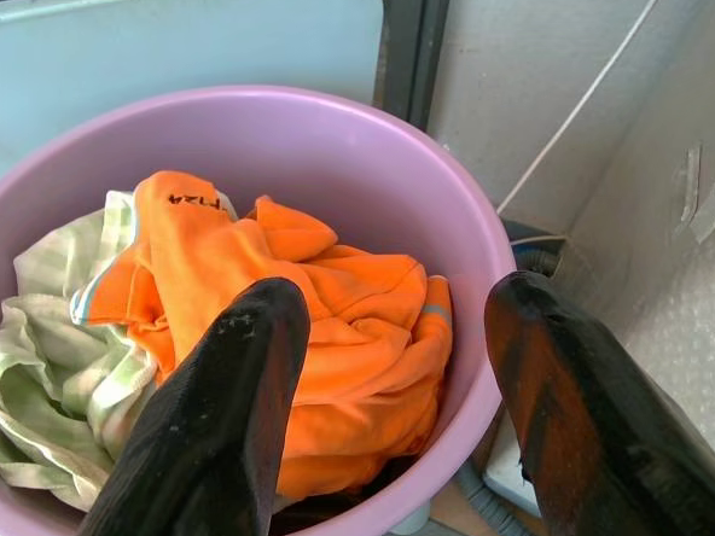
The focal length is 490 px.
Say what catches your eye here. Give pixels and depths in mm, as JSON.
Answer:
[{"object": "green striped cloth", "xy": [48, 348], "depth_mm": 279}, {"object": "orange garment", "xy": [353, 344], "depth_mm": 245}]

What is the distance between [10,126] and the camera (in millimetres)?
355

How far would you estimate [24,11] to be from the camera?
1.050ft

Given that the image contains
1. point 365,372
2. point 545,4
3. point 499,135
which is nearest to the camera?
point 365,372

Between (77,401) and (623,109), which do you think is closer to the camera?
(77,401)

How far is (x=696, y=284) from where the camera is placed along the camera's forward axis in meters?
0.288

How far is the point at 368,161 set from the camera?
0.378m

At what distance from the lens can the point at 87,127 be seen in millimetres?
336

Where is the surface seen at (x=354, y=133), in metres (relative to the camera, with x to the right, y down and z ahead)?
(-0.002, -0.102, 0.373)

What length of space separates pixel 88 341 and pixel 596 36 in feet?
2.493

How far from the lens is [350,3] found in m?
0.399

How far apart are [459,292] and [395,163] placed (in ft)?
0.352

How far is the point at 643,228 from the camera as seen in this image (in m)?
0.411

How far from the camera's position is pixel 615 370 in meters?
0.066

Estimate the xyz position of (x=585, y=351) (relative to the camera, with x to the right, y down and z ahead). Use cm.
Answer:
(3.3, 1.2, 6.9)

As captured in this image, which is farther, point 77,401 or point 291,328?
point 77,401

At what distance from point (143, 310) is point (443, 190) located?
0.661 feet

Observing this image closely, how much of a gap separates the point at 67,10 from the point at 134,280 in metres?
0.204
